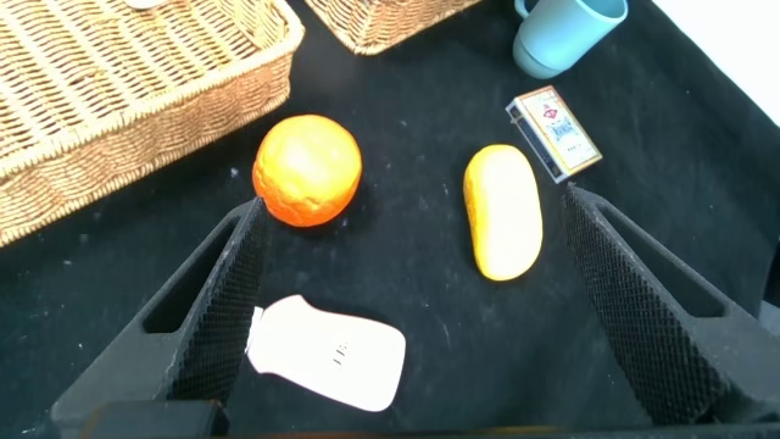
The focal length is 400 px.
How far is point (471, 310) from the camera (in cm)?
31.6
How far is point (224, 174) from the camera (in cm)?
29.2
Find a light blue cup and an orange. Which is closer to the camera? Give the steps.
Light blue cup: at (564, 26), depth ≈ 39.2 cm
Orange: at (307, 168), depth ≈ 24.3 cm
Comparison: 24.3 < 39.2
Closer: orange
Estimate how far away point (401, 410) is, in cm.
26.9
